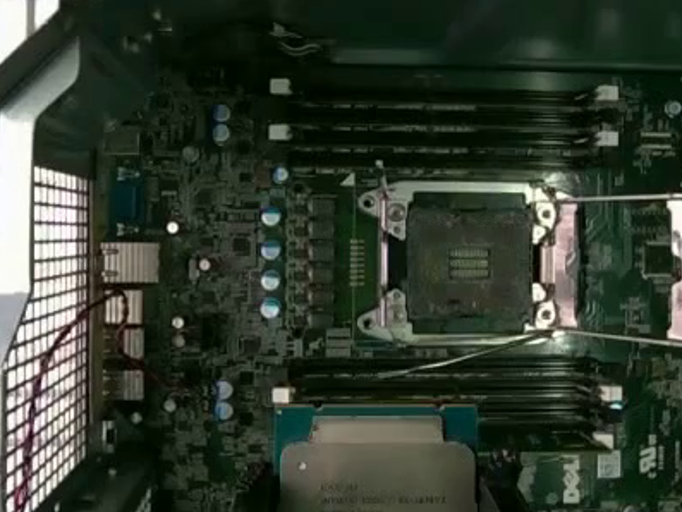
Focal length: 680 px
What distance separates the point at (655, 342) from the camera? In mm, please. Depth: 319 mm.
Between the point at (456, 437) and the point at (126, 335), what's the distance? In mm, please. My estimate is 183 mm.
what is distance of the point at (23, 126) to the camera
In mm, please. Roughly 173 mm.
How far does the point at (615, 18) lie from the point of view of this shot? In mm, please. I'd say 247 mm.
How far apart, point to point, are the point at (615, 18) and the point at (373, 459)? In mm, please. Looks like 190 mm.
